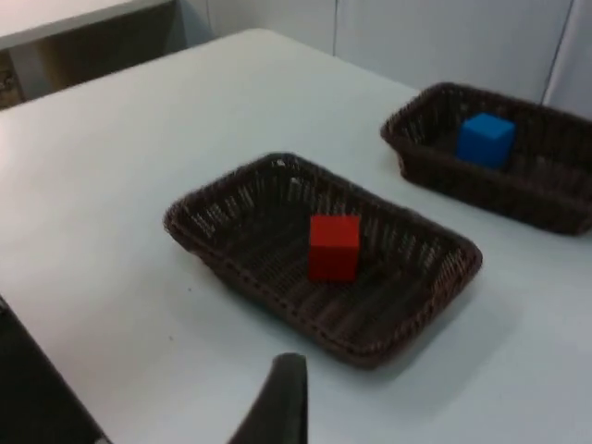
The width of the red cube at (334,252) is 0.047 meters.
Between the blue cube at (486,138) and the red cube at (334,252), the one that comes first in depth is the red cube.
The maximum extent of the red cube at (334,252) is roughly 0.065 meters.
